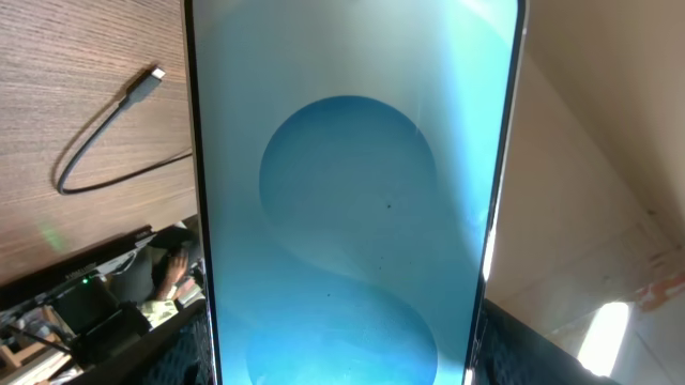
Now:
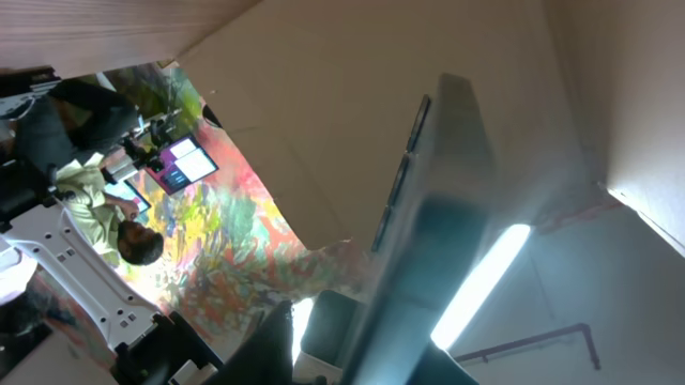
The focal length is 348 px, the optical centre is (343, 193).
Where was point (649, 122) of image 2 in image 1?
out of view
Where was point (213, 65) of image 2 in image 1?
hidden
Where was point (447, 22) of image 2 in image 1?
hidden
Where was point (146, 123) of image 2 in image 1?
hidden
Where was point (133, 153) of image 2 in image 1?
[201, 282]
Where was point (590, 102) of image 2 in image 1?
[637, 168]
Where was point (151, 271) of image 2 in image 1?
out of view
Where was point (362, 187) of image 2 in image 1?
hidden
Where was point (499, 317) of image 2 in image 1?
out of view
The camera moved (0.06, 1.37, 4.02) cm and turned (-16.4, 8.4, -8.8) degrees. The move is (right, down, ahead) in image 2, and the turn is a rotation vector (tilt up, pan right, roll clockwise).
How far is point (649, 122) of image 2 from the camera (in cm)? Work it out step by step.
In image 1: out of view, so can't triangulate
Depth by eye ≈ 54.0 cm
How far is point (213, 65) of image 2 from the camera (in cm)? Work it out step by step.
In image 1: hidden, so can't triangulate
Depth by eye ≈ 84.3 cm
